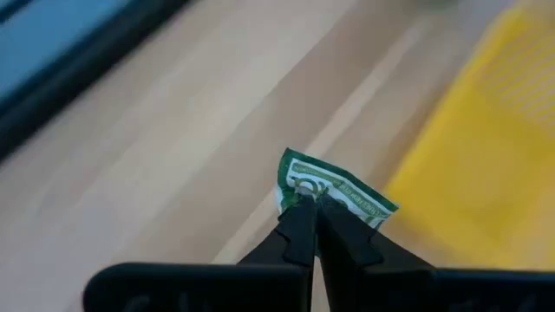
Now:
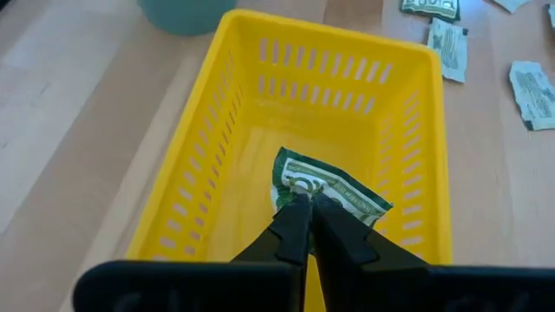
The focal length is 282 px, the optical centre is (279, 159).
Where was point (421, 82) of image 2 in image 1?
out of view
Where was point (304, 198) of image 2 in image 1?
on the gripper
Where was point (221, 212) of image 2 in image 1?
[386, 171]
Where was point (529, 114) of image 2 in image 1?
out of view
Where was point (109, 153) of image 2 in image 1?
[315, 97]
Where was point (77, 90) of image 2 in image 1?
[301, 41]
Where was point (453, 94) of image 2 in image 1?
out of view
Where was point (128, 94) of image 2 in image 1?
[336, 59]
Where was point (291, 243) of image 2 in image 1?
on the gripper
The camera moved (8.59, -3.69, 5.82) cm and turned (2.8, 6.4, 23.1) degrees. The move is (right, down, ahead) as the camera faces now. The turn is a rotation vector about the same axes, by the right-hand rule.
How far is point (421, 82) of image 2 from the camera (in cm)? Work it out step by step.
Same point in image 1: out of view, so can't triangulate
Estimated depth ≈ 14.6 cm
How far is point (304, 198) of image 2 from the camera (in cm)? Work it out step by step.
Same point in image 1: it moves with the camera, so can't triangulate
Estimated depth ≈ 10.2 cm
